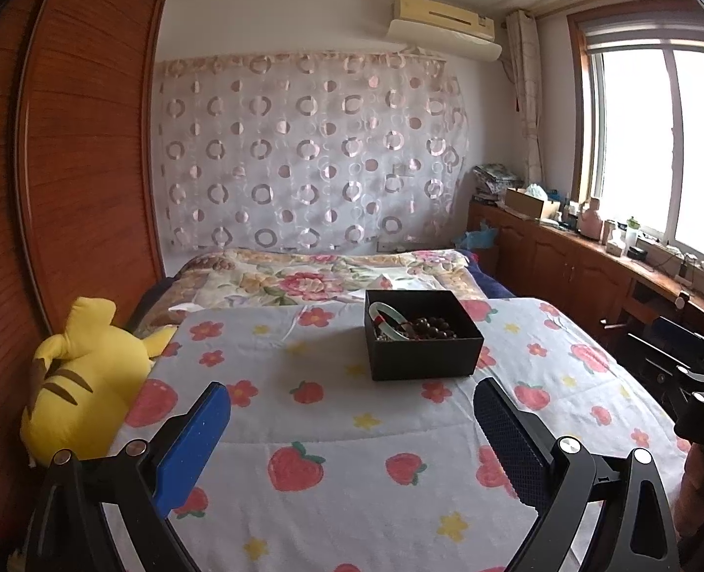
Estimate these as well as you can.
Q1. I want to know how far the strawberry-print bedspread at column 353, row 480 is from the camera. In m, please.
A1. 0.22

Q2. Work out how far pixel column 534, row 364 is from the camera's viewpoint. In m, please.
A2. 0.36

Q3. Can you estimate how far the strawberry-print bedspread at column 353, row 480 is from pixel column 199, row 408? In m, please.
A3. 0.19

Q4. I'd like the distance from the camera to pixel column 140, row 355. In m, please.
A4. 0.55

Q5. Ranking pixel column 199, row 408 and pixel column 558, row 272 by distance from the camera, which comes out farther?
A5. pixel column 558, row 272

